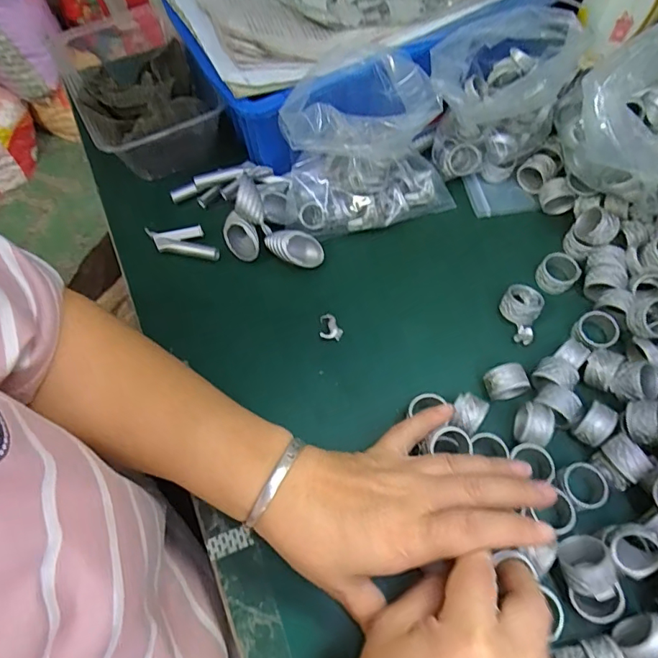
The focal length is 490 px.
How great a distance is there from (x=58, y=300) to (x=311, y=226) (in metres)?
0.196

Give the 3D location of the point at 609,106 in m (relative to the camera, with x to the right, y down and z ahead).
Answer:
(0.175, -0.139, 0.308)

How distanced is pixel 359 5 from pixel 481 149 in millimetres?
147

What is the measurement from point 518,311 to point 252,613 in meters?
0.264

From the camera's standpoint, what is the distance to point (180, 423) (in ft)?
0.889

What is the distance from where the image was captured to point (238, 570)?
303 millimetres

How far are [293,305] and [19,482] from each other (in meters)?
0.228

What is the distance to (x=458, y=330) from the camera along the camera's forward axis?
373mm

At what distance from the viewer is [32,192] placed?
63.88 inches

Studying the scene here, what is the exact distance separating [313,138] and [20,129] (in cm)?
167.1

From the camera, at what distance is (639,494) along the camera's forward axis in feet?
1.014

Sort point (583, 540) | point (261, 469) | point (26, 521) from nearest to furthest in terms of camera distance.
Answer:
point (26, 521)
point (261, 469)
point (583, 540)

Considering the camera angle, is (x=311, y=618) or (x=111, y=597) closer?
(x=111, y=597)

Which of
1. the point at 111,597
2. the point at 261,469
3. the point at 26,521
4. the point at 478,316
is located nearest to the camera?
the point at 26,521

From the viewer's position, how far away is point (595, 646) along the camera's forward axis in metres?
0.264

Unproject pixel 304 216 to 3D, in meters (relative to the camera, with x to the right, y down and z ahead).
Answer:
(-0.019, -0.089, 0.393)

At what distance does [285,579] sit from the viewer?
30.0 cm

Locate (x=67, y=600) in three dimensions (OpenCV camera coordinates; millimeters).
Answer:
(-100, 104, 189)

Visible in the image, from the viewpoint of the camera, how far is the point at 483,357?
36.3cm

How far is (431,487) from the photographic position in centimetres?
26.9

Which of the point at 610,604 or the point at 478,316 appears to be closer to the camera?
the point at 610,604

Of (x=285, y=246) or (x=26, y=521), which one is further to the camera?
(x=285, y=246)

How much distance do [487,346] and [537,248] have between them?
0.094m
